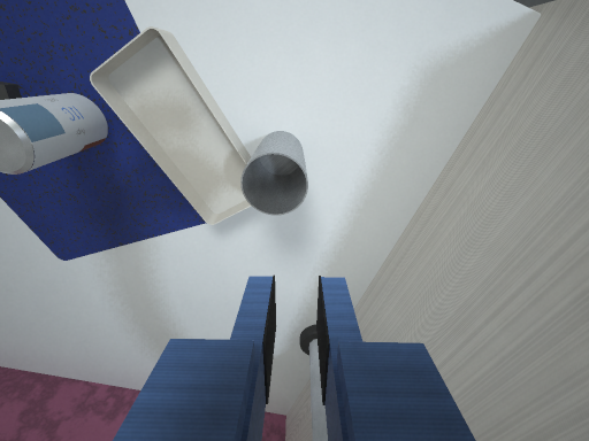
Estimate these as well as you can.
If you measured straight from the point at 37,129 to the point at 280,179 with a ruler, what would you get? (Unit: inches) Approx. 10.2 inches
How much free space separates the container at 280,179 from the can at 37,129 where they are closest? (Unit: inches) Approx. 7.8 inches
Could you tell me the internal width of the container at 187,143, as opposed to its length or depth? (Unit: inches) Approx. 4.0 inches
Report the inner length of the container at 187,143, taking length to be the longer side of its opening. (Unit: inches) Approx. 8.7 inches
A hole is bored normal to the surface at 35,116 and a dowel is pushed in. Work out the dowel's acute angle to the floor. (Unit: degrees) Approx. 0°
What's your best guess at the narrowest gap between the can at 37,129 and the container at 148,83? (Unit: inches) Approx. 1.3 inches
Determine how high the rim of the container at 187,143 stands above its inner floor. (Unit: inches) Approx. 1.2 inches
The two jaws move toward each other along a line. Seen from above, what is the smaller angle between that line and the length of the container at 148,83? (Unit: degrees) Approx. 61°
